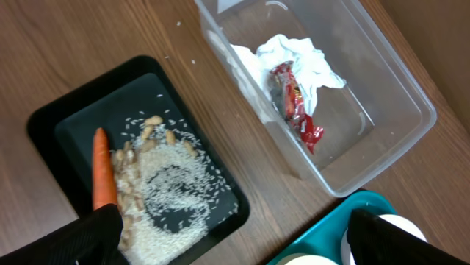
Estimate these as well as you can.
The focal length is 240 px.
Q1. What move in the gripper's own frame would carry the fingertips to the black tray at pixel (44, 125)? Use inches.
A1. In the gripper's frame, the offset from the fingertips to the black tray at pixel (44, 125) is 10.3 inches to the left, 2.4 inches down and 8.8 inches forward.

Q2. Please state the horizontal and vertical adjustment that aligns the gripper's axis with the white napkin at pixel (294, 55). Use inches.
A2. Move 3.6 inches to the right and 0.7 inches up.

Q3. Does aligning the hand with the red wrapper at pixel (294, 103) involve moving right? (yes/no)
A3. yes

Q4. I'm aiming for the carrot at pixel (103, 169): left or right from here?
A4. From what I can see, left.

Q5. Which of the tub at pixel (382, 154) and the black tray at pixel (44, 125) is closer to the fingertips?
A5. Go with the tub.

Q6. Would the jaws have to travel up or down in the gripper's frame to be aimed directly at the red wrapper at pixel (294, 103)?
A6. For pointing at the red wrapper at pixel (294, 103), the required vertical shift in the gripper's frame is down.

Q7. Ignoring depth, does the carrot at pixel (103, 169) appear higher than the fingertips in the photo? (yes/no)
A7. Yes.

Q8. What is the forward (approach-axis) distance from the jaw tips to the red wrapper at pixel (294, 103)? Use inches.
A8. Approx. 10.1 inches.

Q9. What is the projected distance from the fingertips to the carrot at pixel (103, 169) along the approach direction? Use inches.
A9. 7.6 inches in the pointing direction.

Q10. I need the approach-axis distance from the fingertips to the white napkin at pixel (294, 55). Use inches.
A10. Estimated 12.7 inches.

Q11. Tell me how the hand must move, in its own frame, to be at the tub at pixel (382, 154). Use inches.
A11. The hand-frame displacement from the fingertips to the tub at pixel (382, 154) is 7.5 inches to the right, 3.5 inches down and 7.6 inches forward.

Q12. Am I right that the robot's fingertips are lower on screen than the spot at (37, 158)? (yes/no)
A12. Yes.

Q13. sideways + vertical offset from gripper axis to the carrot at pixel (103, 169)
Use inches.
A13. Aligning the claw with the carrot at pixel (103, 169) in the gripper frame takes 7.0 inches to the left and 4.4 inches down.

